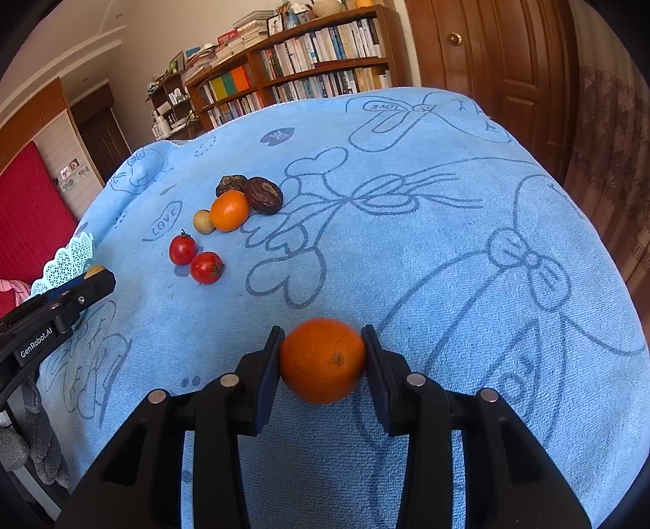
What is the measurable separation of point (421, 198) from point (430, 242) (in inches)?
2.11

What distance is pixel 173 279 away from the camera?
205mm

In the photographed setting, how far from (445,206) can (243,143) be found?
1.272 feet

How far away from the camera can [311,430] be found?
10.3 cm

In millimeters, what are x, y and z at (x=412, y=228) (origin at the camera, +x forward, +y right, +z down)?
(174, 66, -29)

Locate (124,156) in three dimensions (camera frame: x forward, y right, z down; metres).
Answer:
(3.793, -4.348, -2.460)

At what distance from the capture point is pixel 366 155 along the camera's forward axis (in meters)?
0.261

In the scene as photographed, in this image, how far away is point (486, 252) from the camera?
0.144 meters

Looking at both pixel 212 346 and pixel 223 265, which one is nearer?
pixel 212 346

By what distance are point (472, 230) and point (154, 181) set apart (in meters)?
0.584

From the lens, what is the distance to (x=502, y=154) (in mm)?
214

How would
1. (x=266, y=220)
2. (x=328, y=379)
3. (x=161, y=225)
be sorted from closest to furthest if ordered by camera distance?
(x=328, y=379) → (x=266, y=220) → (x=161, y=225)

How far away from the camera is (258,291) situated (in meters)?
0.171

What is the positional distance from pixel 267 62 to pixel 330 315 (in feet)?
5.203

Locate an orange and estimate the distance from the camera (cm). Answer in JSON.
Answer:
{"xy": [322, 359], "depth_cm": 9.4}

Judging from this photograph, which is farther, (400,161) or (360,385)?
(400,161)

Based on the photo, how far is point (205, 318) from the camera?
0.166 m

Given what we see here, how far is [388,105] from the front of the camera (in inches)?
14.71
